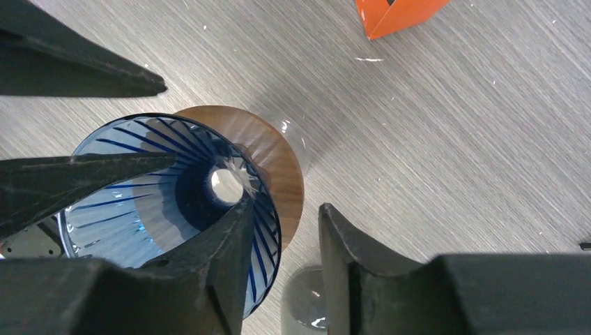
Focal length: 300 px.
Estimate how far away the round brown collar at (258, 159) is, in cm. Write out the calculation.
Real span ≈ 7.4 cm
Opposite edges: (215, 105), (301, 214)
Span in pixels = √((301 − 215)² + (214 − 105)²) = 139 px
Depth = focal length × real span ÷ span in pixels = 300 × 7.4 ÷ 139 = 16.0 cm
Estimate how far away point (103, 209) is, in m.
0.138
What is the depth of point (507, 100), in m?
0.270
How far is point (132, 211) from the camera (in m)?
0.151
